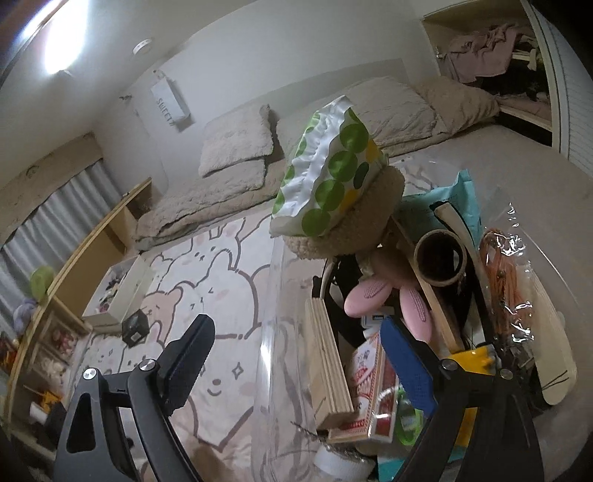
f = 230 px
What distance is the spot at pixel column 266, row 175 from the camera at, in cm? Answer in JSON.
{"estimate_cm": 91.8}
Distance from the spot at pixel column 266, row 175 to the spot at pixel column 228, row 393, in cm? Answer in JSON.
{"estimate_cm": 82.0}
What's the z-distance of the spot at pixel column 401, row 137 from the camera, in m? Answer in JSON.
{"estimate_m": 0.715}
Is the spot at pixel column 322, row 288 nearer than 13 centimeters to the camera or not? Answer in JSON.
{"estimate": false}
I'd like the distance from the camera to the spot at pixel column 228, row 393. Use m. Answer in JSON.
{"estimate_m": 0.348}
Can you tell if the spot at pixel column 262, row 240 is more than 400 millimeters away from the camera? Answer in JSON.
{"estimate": true}
